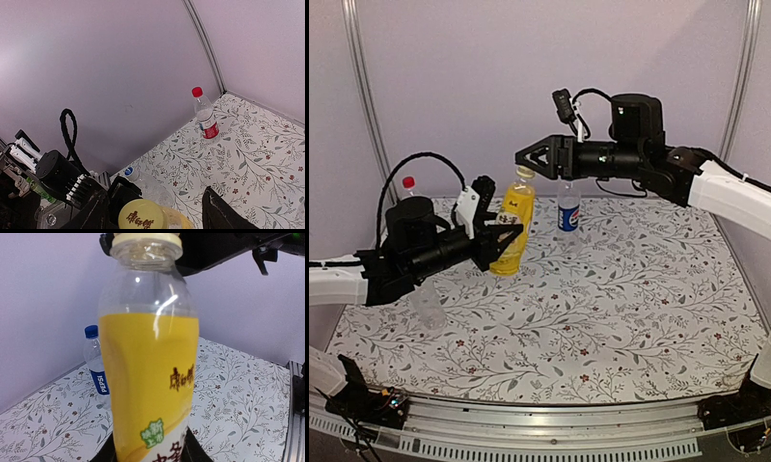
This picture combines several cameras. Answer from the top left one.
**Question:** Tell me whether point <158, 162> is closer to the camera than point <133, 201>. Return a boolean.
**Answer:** false

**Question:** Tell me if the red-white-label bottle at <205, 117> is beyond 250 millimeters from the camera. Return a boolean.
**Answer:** true

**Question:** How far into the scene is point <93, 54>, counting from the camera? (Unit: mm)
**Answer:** 550 millimeters

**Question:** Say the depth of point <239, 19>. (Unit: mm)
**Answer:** 435 millimeters

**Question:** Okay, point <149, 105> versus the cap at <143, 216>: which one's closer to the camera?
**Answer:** the cap at <143, 216>

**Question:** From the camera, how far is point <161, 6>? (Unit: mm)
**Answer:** 564 millimeters

